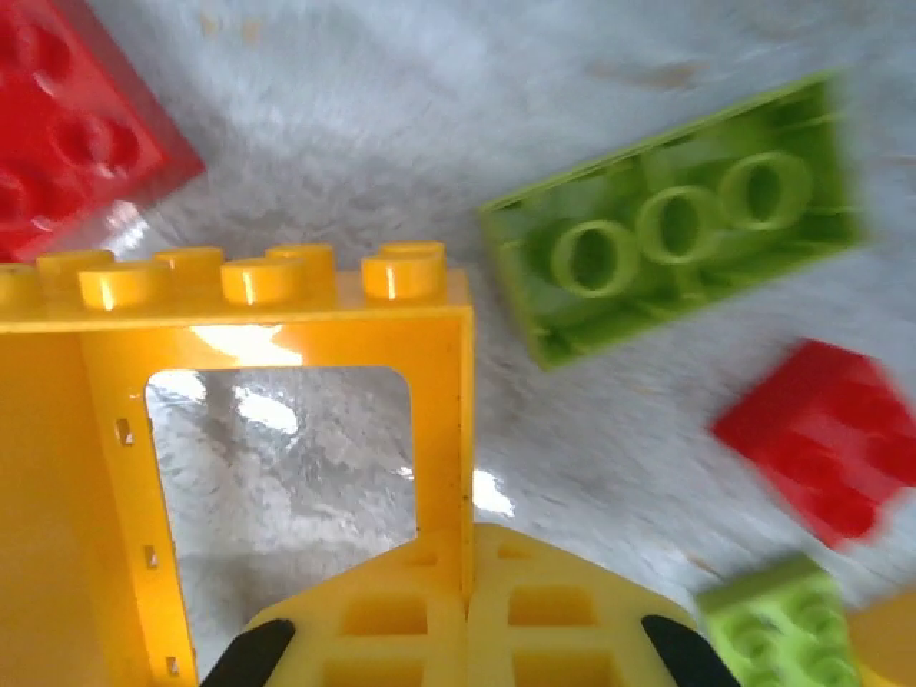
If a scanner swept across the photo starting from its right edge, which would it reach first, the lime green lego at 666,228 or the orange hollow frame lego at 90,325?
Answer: the lime green lego
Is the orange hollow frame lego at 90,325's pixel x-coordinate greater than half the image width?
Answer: no
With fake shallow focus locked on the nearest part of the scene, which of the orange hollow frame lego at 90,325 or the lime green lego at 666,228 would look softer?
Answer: the lime green lego
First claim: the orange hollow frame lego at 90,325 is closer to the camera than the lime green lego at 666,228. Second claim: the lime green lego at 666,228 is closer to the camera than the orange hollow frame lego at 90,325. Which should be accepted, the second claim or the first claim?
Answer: the first claim
